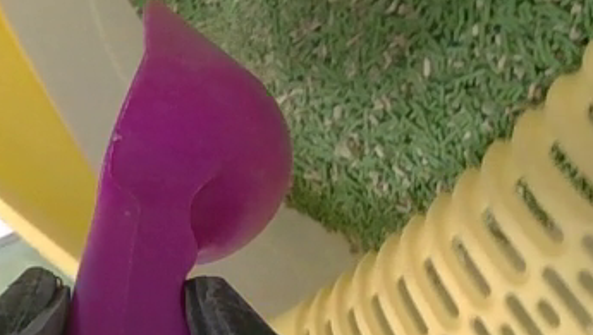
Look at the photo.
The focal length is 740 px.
Operator: checking depth order, point [372, 59] or point [105, 279] nearer the camera?
[A] point [372, 59]
[B] point [105, 279]
Robot: [B] point [105, 279]
Operator: How far apart are point [224, 24] and point [122, 289] in real space, point to point?
[A] 14.1 cm
[B] 21.3 cm
Robot: [B] 21.3 cm
Operator: Which is farther away in this picture, point [277, 91] or point [263, 162]?
[A] point [277, 91]
[B] point [263, 162]
Robot: [A] point [277, 91]
Operator: Which is the more distant of point [122, 289] and point [382, 210]?
[A] point [122, 289]
[B] point [382, 210]
Robot: [B] point [382, 210]
Operator: Using depth, how far is point [382, 210] from point [372, 59]?
[A] 4.4 cm
[B] 7.0 cm
[C] 2.8 cm
Robot: [B] 7.0 cm
